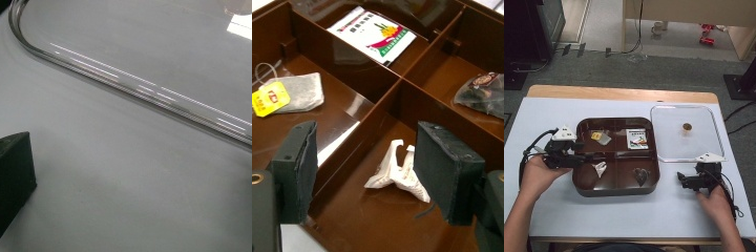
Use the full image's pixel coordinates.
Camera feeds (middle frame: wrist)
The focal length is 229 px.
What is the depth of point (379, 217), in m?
0.171
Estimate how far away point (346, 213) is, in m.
0.170
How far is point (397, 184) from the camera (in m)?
0.159
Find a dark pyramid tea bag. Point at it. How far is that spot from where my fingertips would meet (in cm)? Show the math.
Where the fingertips would meet: pixel (366, 141), depth ≈ 11.4 cm
Dark pyramid tea bag: pixel (493, 94), depth ≈ 21.1 cm
Forward = object depth − fingertip depth = 21.1 − 11.4 = 9.7 cm
Right of the fingertips ≈ 12.8 cm
Down from the fingertips ≈ -3.7 cm
Distance = √(forward² + right² + down²) = √(9.7² + 12.8² + (-3.7)²) = 16.5 cm
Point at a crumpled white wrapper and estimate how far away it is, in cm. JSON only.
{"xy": [397, 170], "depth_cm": 15.8}
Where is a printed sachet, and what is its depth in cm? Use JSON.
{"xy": [372, 34], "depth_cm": 25.9}
